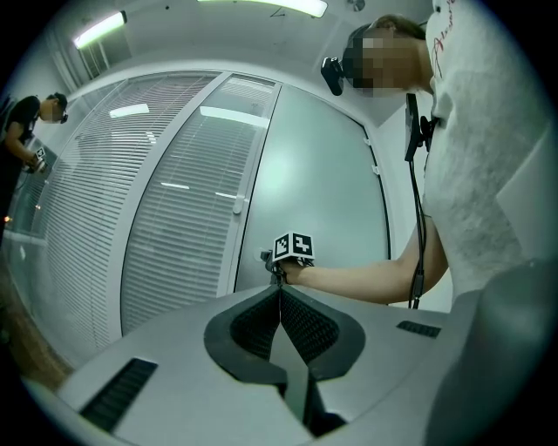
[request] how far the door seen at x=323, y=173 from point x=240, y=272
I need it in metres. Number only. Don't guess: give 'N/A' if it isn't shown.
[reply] 0.603
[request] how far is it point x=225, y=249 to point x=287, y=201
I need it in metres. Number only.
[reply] 0.312
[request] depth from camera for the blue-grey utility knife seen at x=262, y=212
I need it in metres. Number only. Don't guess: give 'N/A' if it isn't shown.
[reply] N/A
